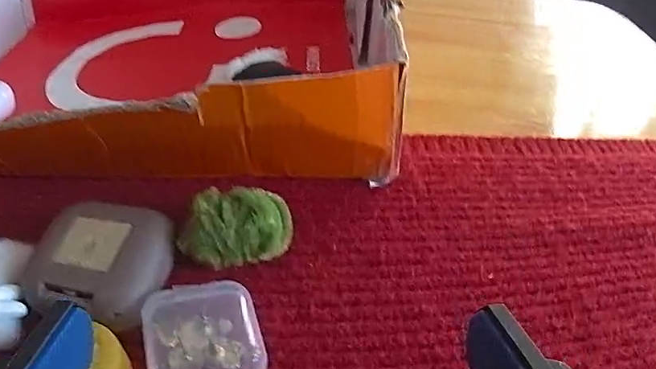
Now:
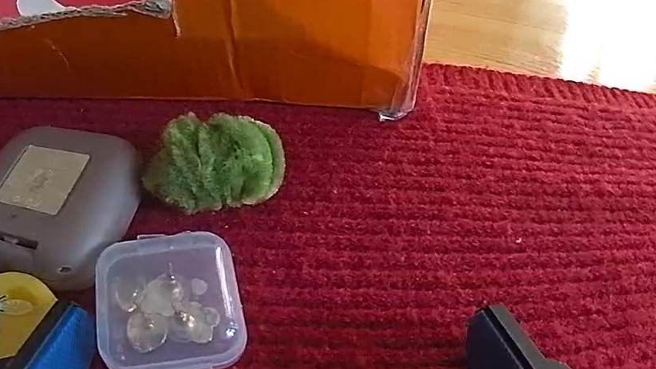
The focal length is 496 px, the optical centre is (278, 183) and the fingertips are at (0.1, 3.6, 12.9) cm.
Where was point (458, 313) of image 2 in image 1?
[440, 336]
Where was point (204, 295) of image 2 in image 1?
[230, 332]
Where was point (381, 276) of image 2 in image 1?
[375, 310]
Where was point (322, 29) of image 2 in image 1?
[318, 116]
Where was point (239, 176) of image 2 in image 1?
[256, 237]
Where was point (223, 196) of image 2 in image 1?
[243, 253]
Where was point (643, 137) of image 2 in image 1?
[606, 178]
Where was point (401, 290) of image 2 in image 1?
[392, 321]
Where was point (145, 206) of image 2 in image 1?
[178, 263]
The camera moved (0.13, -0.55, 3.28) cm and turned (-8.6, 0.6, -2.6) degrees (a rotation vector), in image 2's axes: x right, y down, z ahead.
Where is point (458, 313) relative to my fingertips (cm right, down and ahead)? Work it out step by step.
Match in image 1: (440, 336)
Lens distortion: too large to triangulate
Depth by eye ~ 12.0 cm
Right of the camera ~ 4.7 cm
Down from the camera ~ 3.4 cm
From the fingertips = (right, down, depth) - fingertips = (4.7, 3.4, 12.0) - (0.1, 3.6, 12.9) = (4.6, -0.2, -0.9) cm
Between the fingers? maybe
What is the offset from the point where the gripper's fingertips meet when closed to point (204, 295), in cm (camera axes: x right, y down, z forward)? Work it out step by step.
Match in image 1: (230, 332)
Lens distortion: small
Corrected for the turn = (230, 332) rotated by (8.6, -0.6, 2.6) degrees = (222, 252)
Parallax in y = 252 - 295 = -43 px
Pixels from centre = 252 - 183 = 69 px
Depth = (focal length * move down - pixels from centre * move ahead) / parallax = (496 * (-0.55) - 69 * 3.28) / (-43) = (-272.8 - 226.32) / (-43) = -499.12 / (-43) = 11.6 cm
Right of the camera = (x - centre x) * depth / focal length = (204 - 278) * 11.6 / 496 = -1.7 cm
Down from the camera = (y - centre y) * depth / focal length = (295 - 183) * 11.6 / 496 = 2.6 cm
From the fingertips = (right, down, depth) - fingertips = (-1.7, 2.6, 11.6) - (0.1, 3.6, 12.9) = (-1.8, -1.0, -1.3) cm
Between the fingers? maybe
